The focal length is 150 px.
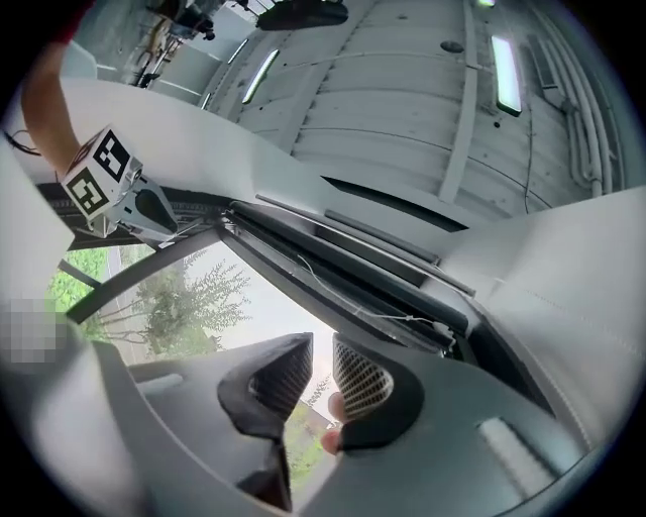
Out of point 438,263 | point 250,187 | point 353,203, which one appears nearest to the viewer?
point 250,187

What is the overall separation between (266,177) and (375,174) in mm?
952

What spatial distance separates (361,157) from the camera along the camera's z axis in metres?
1.149

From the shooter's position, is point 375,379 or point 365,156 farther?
point 365,156

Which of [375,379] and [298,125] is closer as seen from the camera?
[375,379]

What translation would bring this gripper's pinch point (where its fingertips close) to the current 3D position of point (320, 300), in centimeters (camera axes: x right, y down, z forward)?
(0.3, 2.1, 17.0)

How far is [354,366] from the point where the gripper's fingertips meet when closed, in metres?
0.039

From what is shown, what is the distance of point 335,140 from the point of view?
124.8 cm

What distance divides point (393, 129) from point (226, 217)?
4.679 ft

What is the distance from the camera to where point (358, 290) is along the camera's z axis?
9.83 inches

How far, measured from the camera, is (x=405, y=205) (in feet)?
2.963

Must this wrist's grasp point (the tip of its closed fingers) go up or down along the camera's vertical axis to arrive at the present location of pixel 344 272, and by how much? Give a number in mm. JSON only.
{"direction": "up", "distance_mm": 31}

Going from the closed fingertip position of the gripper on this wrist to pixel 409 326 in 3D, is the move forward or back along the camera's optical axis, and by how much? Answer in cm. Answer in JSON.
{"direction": "forward", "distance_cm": 10.6}

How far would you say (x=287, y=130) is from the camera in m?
1.335

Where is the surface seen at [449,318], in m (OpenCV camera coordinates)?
(0.203, 0.094, 0.194)

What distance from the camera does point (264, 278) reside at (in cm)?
34.3

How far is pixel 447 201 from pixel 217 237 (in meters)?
1.180

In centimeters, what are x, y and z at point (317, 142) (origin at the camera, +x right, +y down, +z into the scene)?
(-5.2, -120.6, 134.5)

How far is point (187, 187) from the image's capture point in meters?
0.327

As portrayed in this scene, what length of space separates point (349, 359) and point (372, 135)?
1569mm

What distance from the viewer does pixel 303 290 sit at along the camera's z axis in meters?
0.294

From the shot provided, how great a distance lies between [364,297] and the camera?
0.800 feet

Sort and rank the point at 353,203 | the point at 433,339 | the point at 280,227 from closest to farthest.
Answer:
the point at 433,339 → the point at 280,227 → the point at 353,203

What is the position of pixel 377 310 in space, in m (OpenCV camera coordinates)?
(0.089, 0.082, 0.235)

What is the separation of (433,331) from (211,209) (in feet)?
2.005

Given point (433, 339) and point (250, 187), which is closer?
point (433, 339)

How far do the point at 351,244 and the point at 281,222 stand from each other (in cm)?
66.2
